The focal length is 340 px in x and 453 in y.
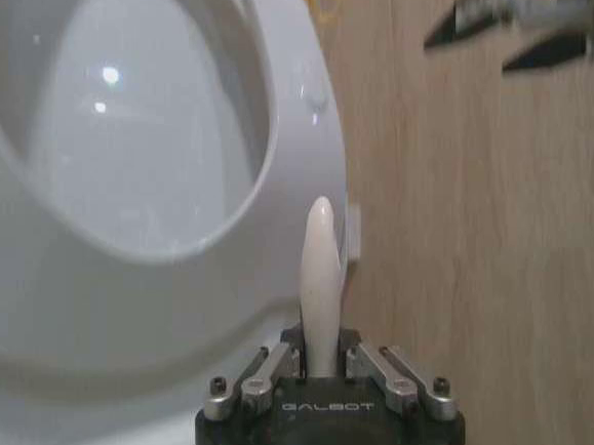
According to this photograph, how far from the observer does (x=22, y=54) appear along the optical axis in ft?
0.911

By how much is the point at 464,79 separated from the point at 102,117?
0.564m

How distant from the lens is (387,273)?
719 millimetres

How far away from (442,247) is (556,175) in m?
0.199

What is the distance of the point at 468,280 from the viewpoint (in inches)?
22.95

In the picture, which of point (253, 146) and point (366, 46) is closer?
point (253, 146)

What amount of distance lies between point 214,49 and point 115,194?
163 millimetres

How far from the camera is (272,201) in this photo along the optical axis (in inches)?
11.68

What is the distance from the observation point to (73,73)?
298mm

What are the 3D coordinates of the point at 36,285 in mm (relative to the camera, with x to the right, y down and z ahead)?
(-165, 30, 213)

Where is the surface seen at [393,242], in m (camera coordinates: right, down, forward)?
(0.205, 0.032, 0.711)

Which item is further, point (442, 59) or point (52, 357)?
point (442, 59)

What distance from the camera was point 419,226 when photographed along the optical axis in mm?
662

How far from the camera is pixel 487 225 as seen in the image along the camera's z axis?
55.6cm

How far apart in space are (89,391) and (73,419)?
0.74 inches

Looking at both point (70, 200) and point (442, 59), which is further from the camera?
point (442, 59)

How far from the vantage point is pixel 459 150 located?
597 millimetres

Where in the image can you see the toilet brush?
(318,273)
